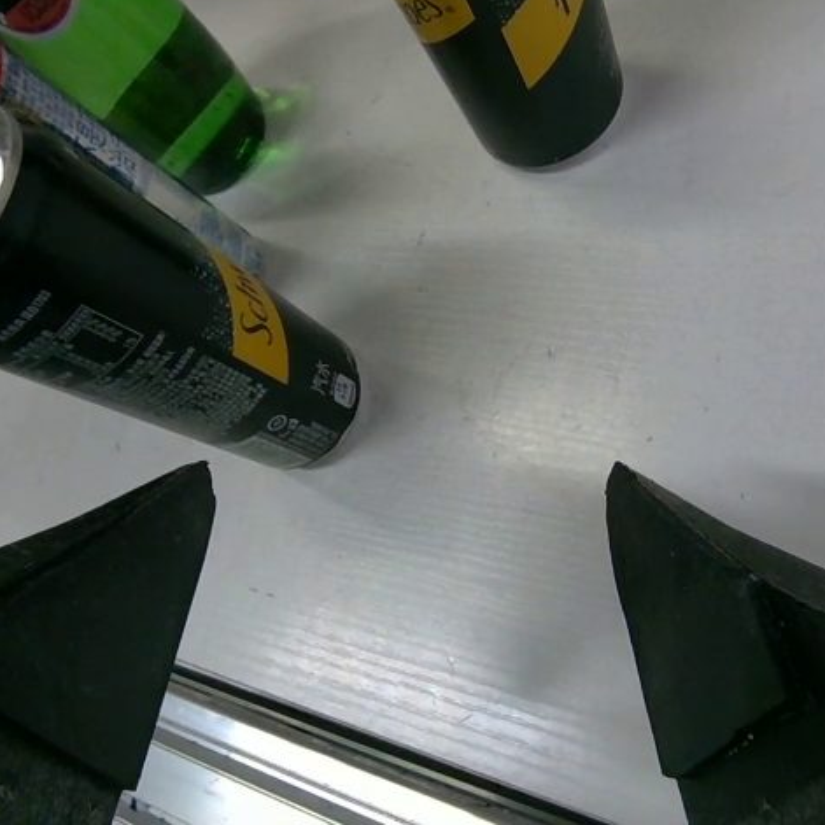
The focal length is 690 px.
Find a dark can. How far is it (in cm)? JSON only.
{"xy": [6, 254], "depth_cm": 14.1}
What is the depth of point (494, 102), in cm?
22.3
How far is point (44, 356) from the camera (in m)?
0.161
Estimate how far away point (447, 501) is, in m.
0.239
